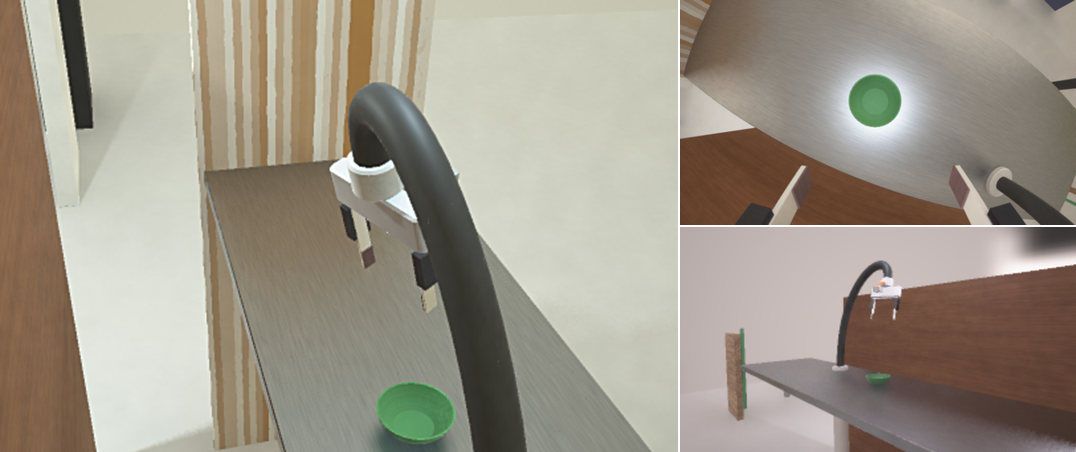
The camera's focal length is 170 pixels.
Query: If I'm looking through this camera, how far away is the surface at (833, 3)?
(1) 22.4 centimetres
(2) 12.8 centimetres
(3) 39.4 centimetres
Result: 3
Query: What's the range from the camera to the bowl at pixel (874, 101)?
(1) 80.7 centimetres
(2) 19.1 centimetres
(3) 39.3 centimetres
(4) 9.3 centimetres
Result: 3
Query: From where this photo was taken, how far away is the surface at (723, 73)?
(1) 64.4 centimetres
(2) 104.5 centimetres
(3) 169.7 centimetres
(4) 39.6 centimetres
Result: 4
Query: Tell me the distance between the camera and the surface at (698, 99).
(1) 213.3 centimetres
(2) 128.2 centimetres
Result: 2
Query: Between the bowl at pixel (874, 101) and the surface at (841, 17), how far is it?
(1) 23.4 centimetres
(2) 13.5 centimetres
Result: 1
